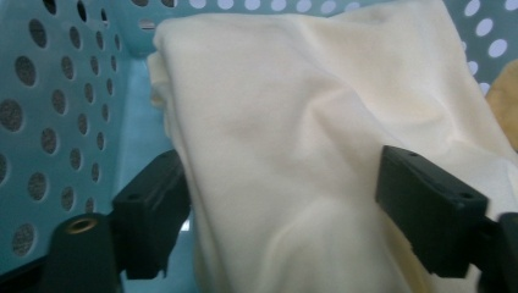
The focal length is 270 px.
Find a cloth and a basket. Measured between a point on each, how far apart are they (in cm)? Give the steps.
Cloth: pixel (293, 151), depth ≈ 9.8 cm
Basket: pixel (54, 110), depth ≈ 9.0 cm
Difference across the image ≈ 8.4 cm
Depth difference = 9.8 - 9.0 = 0.8 cm
Total distance = √(difference across the image² + depth difference²) = √(8.4² + 0.8²) = 8.4 cm
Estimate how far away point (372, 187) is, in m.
0.097
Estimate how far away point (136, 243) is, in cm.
6.3
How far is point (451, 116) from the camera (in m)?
0.123
